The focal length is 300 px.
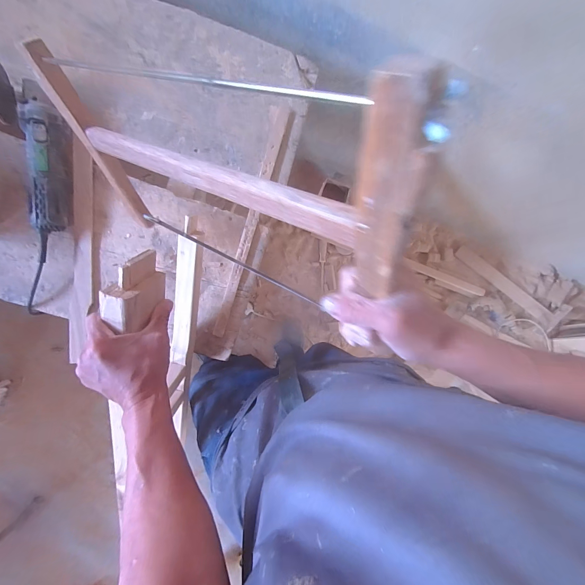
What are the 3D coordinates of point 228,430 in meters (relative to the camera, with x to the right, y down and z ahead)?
(-0.109, 0.232, 0.508)

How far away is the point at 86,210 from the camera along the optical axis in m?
0.586

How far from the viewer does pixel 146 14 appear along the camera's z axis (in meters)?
0.595

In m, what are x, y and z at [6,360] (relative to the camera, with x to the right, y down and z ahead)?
(-1.122, 0.265, 1.181)

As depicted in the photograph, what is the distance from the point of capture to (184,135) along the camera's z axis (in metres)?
0.609

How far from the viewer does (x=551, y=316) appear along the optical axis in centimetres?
139.8

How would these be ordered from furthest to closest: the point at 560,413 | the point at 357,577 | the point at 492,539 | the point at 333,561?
the point at 560,413 > the point at 333,561 > the point at 357,577 > the point at 492,539

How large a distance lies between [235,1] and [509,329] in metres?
1.584

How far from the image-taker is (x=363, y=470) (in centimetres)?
22.1

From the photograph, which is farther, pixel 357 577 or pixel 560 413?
pixel 560 413

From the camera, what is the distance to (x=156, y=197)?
1.978 feet

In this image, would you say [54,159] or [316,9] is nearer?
[54,159]

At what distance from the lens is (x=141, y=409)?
33.8 centimetres

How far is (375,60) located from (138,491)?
0.880 m

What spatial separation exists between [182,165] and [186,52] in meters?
0.479

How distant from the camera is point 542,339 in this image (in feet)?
4.571

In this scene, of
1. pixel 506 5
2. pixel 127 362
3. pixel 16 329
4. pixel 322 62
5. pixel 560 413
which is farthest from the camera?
pixel 16 329

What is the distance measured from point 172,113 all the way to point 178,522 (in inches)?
26.48

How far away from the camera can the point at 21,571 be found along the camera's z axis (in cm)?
129.0

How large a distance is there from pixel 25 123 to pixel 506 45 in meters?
0.876

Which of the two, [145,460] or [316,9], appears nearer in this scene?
[145,460]

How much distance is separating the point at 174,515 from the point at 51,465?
1.402 m

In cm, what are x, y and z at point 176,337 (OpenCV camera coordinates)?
(-21.8, 8.5, 56.5)
